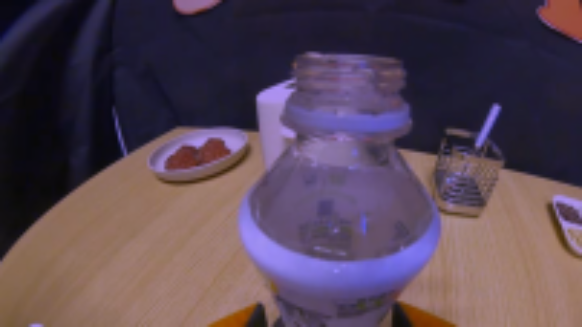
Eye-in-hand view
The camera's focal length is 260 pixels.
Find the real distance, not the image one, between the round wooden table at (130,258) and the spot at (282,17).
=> 55.7 centimetres.
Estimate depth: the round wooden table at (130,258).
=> 26.8 centimetres.
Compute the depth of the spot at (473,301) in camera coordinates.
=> 16.3 centimetres.
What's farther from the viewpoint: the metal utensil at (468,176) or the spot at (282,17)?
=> The spot at (282,17).
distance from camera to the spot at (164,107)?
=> 80.9 centimetres.
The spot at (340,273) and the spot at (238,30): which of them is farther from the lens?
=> The spot at (238,30).
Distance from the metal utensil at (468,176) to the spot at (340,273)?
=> 30.4 centimetres.
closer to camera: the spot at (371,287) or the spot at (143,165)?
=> The spot at (371,287).
